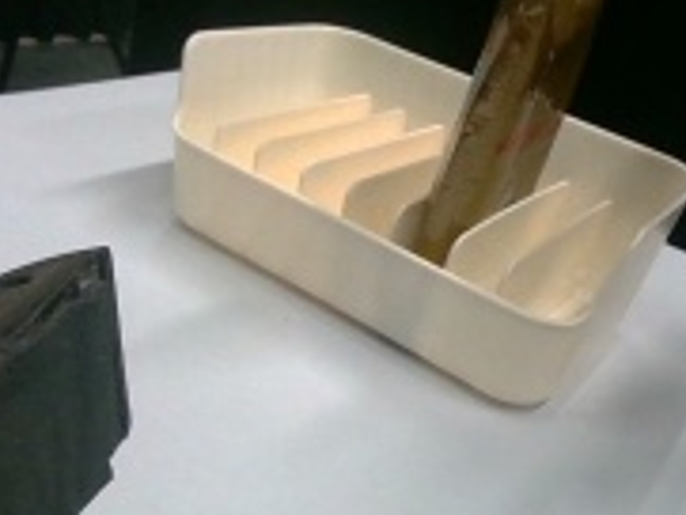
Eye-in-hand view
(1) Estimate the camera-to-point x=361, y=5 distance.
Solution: Roughly 1.36 metres
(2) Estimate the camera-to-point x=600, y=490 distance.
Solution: Roughly 0.31 metres
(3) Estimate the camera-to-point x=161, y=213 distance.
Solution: Roughly 0.43 metres
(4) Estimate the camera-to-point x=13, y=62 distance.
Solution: Roughly 2.42 metres
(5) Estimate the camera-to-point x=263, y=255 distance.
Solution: Roughly 0.39 metres
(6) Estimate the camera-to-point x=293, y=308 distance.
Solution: Roughly 0.38 metres
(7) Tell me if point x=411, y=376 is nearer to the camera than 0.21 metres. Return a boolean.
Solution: False
